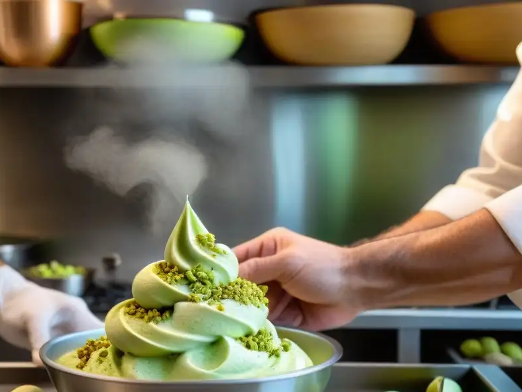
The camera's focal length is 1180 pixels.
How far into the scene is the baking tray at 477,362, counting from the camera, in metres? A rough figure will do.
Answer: That's 1.72 metres.
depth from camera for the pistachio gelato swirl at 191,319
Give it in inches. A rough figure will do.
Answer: About 40 inches.
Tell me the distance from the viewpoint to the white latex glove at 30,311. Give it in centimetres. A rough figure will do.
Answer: The depth is 133 centimetres.
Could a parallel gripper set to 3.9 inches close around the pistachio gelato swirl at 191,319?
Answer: No.
